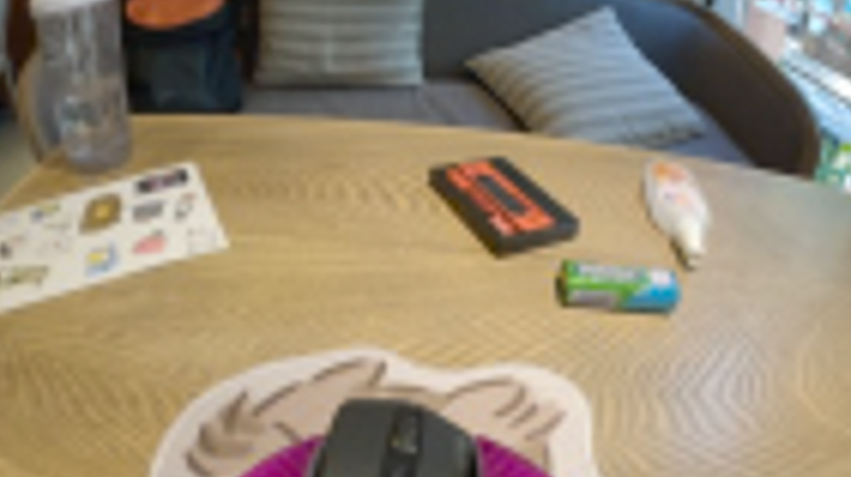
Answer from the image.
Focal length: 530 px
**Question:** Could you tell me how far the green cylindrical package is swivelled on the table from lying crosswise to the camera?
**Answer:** 7 degrees

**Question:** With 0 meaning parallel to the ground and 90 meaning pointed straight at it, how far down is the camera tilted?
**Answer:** 35 degrees

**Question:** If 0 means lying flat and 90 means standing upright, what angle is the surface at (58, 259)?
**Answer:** 0 degrees

